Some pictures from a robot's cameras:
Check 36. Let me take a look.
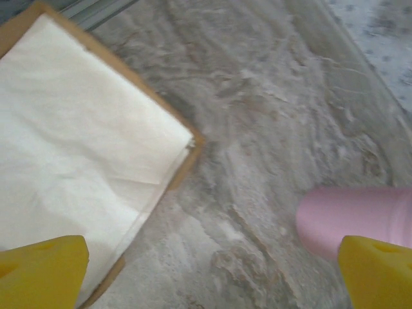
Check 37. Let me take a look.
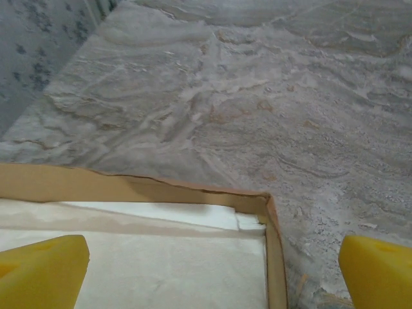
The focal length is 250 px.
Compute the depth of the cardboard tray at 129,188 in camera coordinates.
14 centimetres
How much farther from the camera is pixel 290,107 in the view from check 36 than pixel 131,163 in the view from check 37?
19 centimetres
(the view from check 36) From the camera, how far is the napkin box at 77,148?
26 centimetres
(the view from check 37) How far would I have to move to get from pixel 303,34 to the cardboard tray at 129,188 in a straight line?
27 centimetres
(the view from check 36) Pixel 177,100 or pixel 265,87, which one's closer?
pixel 177,100
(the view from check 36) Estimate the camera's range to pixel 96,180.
26 centimetres
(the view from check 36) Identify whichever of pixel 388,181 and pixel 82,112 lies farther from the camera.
pixel 388,181
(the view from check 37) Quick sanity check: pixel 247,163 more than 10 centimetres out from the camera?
yes
